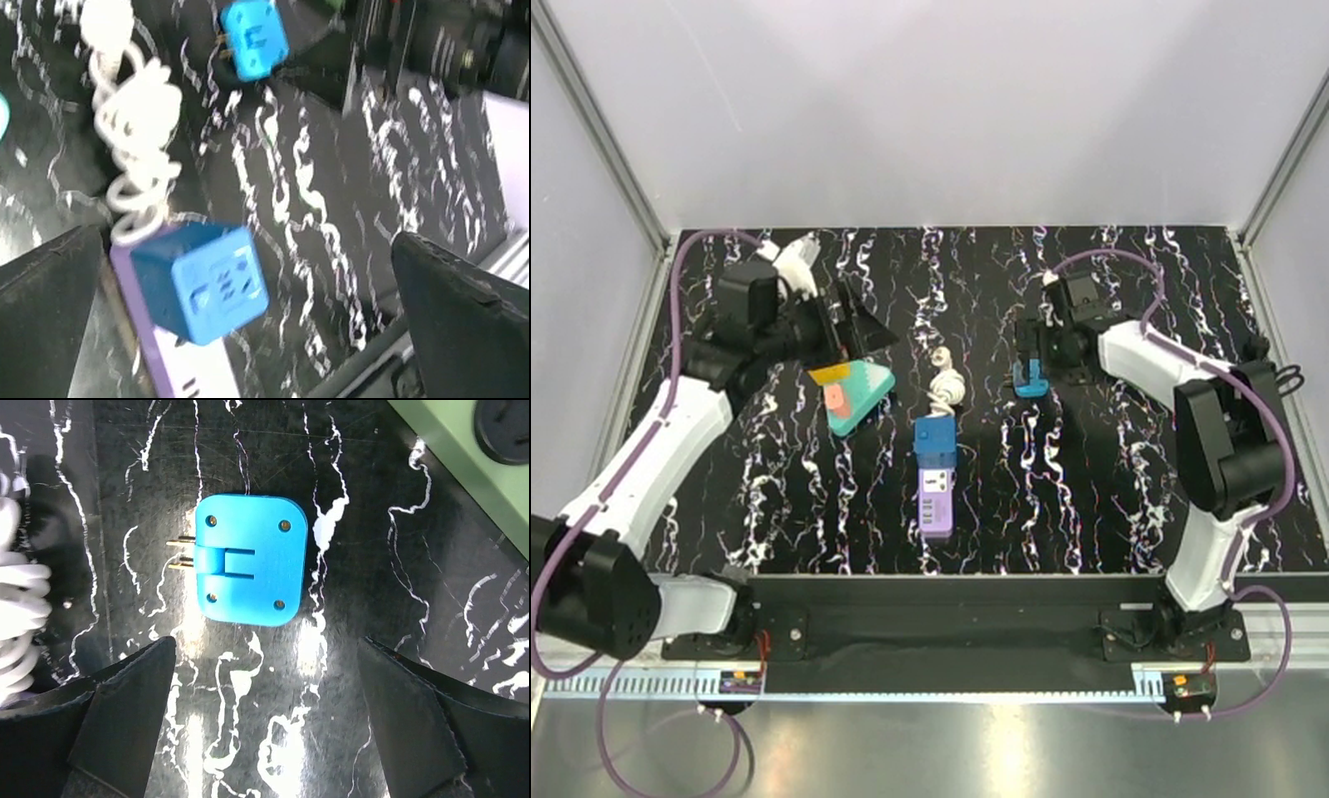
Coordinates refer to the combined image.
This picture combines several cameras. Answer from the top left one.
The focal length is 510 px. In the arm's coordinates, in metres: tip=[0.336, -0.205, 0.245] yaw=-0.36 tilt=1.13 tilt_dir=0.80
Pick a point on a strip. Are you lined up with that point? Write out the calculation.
Strip: at (193, 391)
Spot straight below the gripper: (16, 234)
Offset right in the image ~ 0.120 m
Offset up in the image ~ -0.113 m
Image right, in the arm's axes = (cos(yaw), sin(yaw)) = (cos(-0.36), sin(-0.36)) = (0.936, -0.352)
Image up, in the arm's axes = (-sin(yaw), cos(yaw)) = (0.352, 0.936)
Move = offset right * image right + offset up * image up = 0.120 * (0.936, -0.352) + (-0.113) * (0.352, 0.936) = (0.073, -0.148) m
Target = tip + move = (0.336, -0.205) + (0.073, -0.148) = (0.409, -0.353) m
Length of the move = sqrt(0.073**2 + (-0.148)**2) = 0.165 m
Lined up (within 0.02 m)? 0.165 >= 0.02, so no
